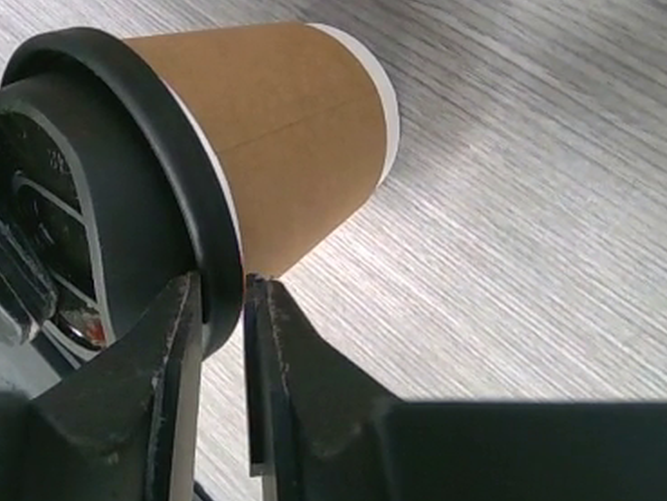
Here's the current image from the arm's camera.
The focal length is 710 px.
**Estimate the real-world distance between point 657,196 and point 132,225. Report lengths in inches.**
5.1 in

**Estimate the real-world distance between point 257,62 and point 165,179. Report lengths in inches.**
1.8 in

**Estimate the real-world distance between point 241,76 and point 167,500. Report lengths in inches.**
4.4 in

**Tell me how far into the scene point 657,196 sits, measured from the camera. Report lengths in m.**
0.185 m

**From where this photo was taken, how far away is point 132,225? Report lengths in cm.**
14.0 cm

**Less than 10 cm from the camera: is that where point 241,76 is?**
no

